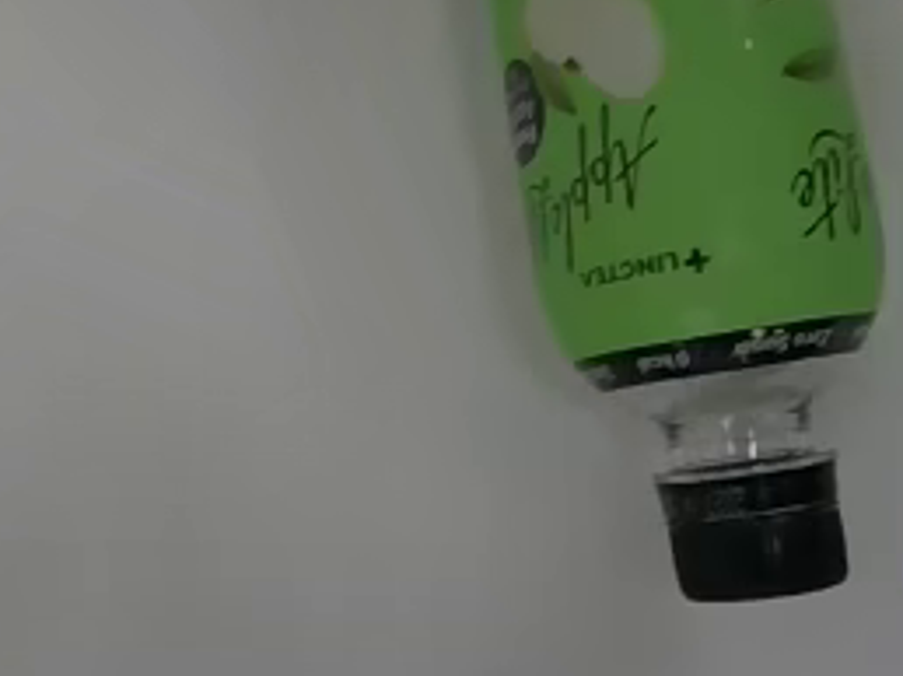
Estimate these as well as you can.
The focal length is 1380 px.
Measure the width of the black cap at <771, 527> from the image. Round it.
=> approx. 1 in
